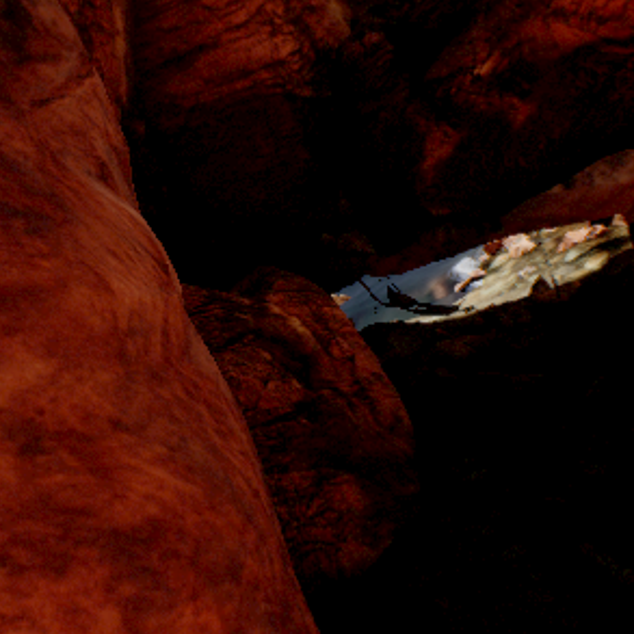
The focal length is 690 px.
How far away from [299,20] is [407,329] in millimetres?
16424

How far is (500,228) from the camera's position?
64.1 feet

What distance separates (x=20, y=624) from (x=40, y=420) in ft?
6.20

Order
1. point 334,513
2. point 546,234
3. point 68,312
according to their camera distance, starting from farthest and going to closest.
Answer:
point 546,234
point 334,513
point 68,312

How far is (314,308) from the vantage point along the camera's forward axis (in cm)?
1711

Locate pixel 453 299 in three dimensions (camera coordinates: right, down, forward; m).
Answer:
(9.64, -1.46, 54.45)

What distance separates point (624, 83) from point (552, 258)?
35.3 metres

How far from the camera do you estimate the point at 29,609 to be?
5.93m

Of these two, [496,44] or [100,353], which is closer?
[100,353]

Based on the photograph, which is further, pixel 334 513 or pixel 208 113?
pixel 208 113

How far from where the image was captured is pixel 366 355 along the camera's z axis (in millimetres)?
17076

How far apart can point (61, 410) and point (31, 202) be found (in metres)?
2.65

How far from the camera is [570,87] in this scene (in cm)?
1503

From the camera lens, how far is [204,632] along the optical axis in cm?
685

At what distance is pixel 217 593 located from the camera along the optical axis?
279 inches

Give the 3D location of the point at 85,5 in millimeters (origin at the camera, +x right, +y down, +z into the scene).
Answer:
(-5614, -7579, 15669)

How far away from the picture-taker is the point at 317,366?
1596 centimetres

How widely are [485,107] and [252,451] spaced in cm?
947

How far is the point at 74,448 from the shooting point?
6.87m

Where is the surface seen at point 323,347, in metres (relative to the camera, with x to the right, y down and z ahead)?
(0.03, 0.66, 16.38)

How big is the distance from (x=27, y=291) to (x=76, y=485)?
2.09m

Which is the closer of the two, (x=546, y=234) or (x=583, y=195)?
(x=583, y=195)

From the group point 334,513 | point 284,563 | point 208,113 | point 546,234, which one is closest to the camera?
point 284,563
